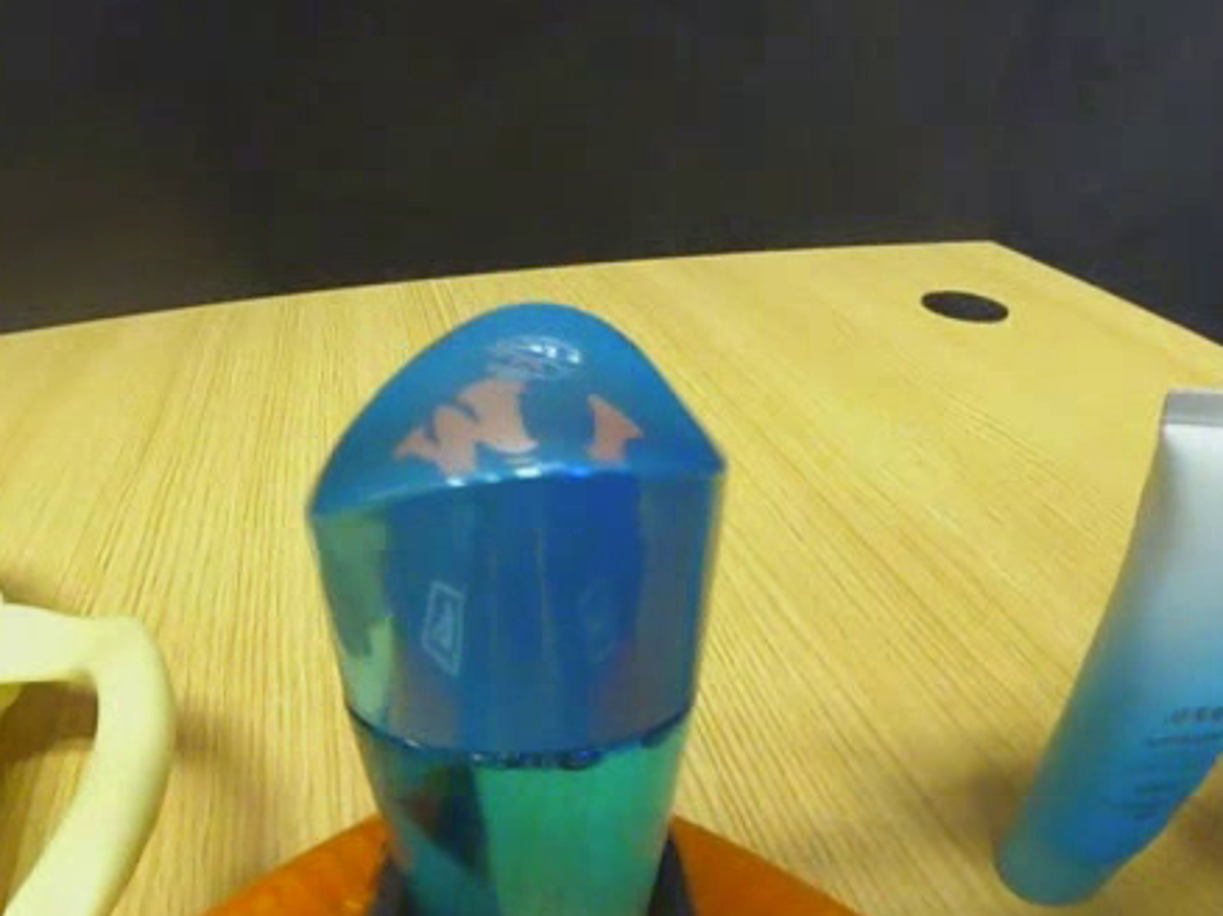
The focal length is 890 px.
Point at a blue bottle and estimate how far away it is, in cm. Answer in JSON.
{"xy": [509, 509], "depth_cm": 7.4}
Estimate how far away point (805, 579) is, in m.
0.270
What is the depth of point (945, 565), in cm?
27.0
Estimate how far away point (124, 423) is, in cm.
40.1
